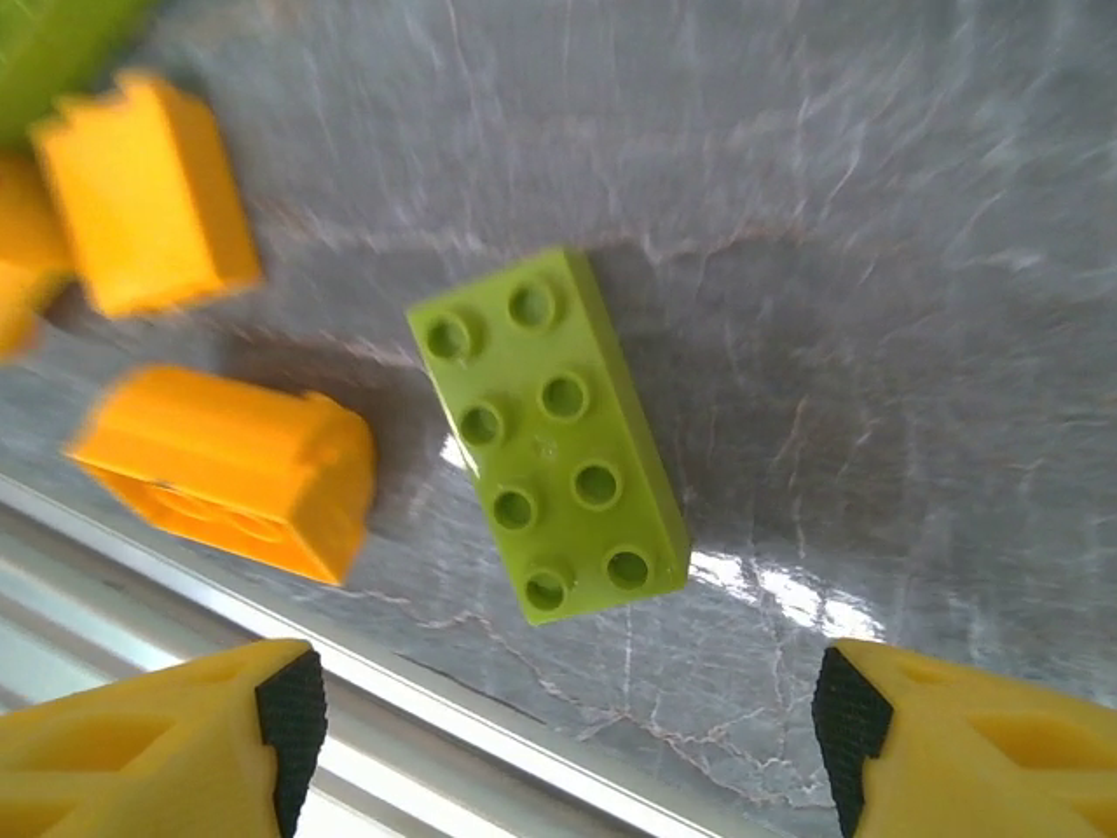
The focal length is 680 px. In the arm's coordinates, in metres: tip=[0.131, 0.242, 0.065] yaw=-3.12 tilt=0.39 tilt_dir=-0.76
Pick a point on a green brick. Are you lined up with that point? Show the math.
Green brick: at (550, 439)
Spot straight below the gripper: (615, 582)
Gap right in the image ≈ -0.012 m
Gap up in the image ≈ 0.026 m
Image right, in the arm's axes = (cos(yaw), sin(yaw)) = (cos(-3.12), sin(-3.12)) = (-1.000, -0.022)
Image up, in the arm's axes = (-sin(yaw), cos(yaw)) = (0.022, -1.000)
Move = gap right × image right + gap up × image up = -0.012 × (-1.000, -0.022) + 0.026 × (0.022, -1.000) = (0.013, -0.026) m
Target = tip + move = (0.131, 0.242) + (0.013, -0.026) = (0.144, 0.216) m
Distance to move = √(0.013² + (-0.026)²) = 0.029 m
Lined up (within 0.02 m)? 0.029 ≥ 0.02, so no
